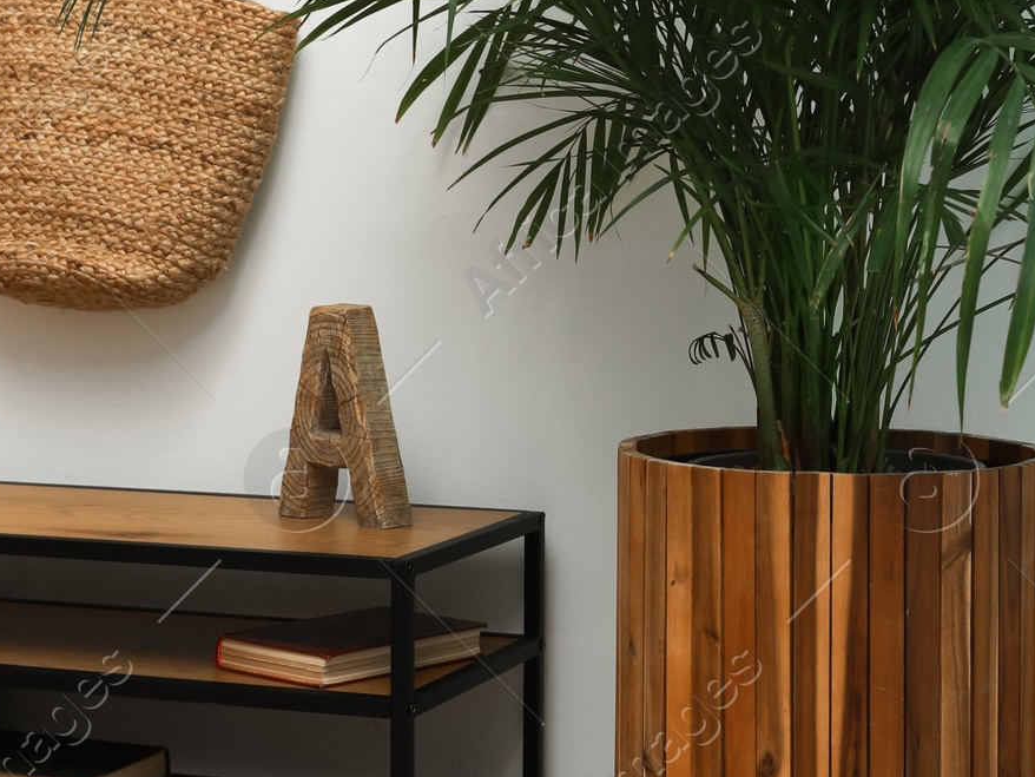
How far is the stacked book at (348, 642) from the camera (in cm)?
220.9
